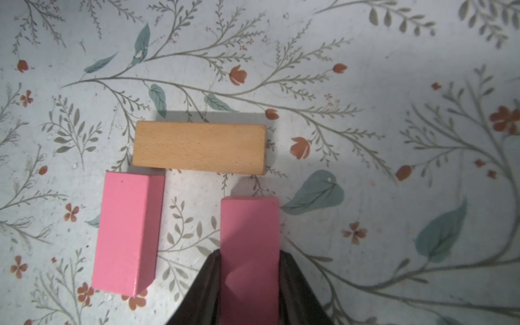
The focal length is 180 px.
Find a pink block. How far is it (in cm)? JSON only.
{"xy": [251, 225], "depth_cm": 8.2}
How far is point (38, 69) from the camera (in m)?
0.140
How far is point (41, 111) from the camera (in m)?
0.136
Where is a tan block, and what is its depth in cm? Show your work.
Pixel: (199, 148)
Opposite edges: (198, 170), (201, 123)
Size in the image = √((201 - 198)² + (170 - 123)²) = 47 px
Real size ≈ 2.4 cm
Distance = focal length × real size / size in the image = 180 × 2.4 / 47 = 9.2 cm
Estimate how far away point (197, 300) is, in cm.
6.4
